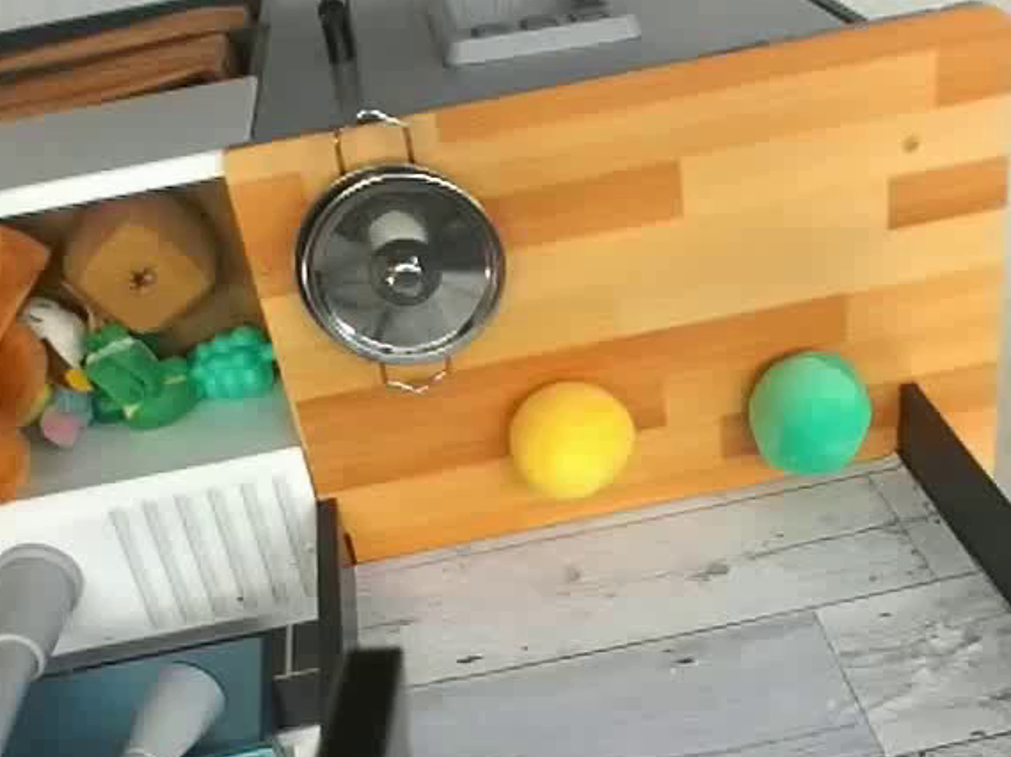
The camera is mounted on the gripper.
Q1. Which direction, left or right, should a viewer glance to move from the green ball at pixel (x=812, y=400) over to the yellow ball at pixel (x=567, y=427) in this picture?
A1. left

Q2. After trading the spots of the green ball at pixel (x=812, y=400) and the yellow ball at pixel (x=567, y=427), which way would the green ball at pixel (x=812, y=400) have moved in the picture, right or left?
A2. left

